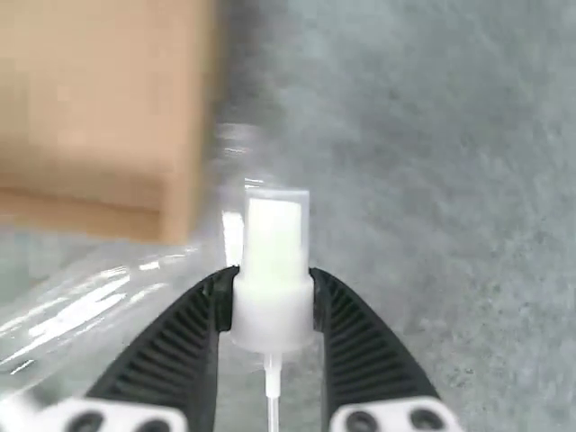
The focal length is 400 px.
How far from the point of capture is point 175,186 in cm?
20.4

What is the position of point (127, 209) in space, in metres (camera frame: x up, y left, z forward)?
(0.004, 0.089, 0.215)

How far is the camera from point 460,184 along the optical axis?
209 millimetres

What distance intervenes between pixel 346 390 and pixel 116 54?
193 mm

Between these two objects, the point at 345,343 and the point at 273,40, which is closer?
the point at 345,343

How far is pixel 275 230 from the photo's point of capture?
122 millimetres

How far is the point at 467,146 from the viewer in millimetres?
205

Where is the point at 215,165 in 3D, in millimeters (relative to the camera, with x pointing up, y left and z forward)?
(26, 40, 202)

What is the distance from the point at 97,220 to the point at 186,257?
4.8 centimetres

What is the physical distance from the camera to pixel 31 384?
21.9 centimetres

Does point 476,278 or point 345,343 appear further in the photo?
point 476,278

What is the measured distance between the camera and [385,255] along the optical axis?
21.4 cm

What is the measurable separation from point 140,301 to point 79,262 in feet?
0.119

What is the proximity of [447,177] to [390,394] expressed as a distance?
148 mm

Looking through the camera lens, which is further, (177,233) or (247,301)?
(177,233)

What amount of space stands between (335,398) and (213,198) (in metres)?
0.138

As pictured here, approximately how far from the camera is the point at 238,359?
0.726ft

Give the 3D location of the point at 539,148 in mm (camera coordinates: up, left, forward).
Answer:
(34, -123, 206)

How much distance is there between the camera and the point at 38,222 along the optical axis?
200mm

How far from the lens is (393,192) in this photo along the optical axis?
20.8cm

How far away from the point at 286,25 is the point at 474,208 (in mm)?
132
